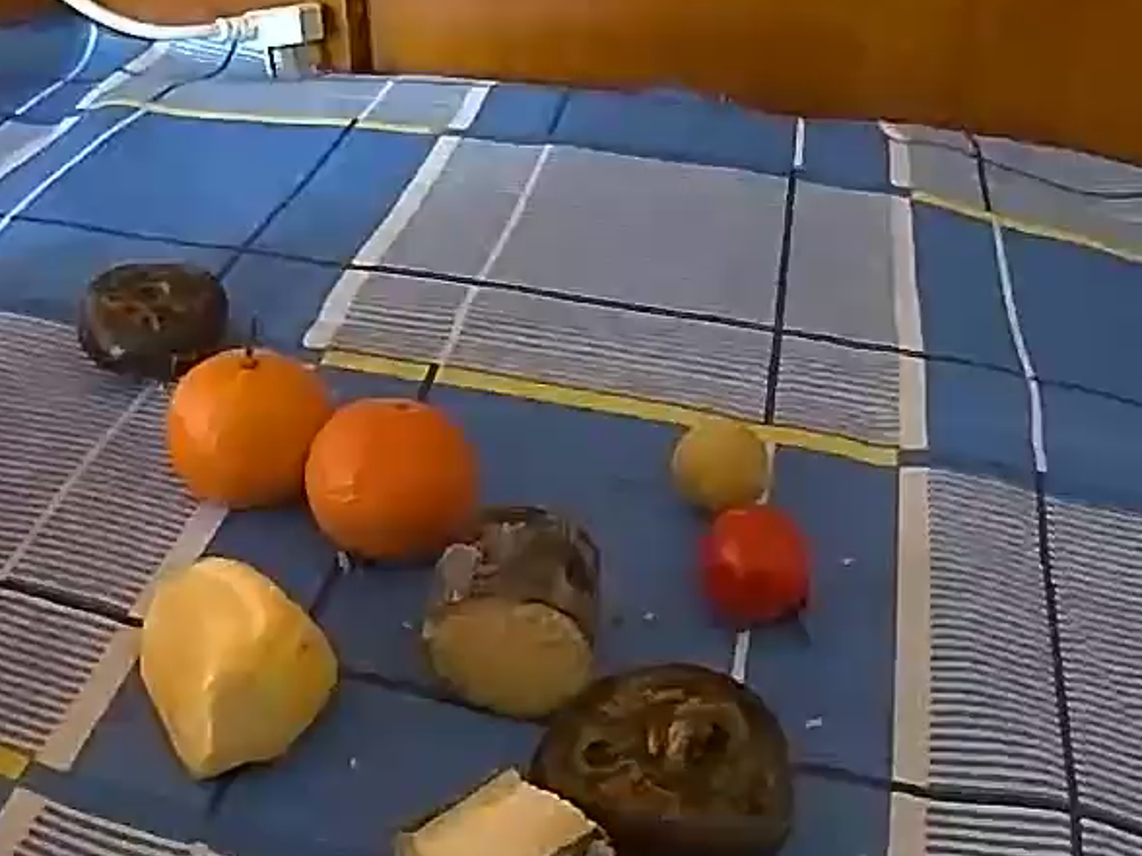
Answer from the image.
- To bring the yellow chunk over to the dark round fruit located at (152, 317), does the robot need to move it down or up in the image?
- Up
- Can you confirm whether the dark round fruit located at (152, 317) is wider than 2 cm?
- Yes
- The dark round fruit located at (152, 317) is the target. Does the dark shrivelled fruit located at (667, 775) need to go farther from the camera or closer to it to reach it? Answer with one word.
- Farther
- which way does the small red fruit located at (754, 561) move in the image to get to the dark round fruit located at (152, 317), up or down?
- Up
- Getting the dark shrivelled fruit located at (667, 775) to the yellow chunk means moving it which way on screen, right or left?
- Left
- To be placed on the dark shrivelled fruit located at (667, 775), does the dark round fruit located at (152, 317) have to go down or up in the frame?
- Down
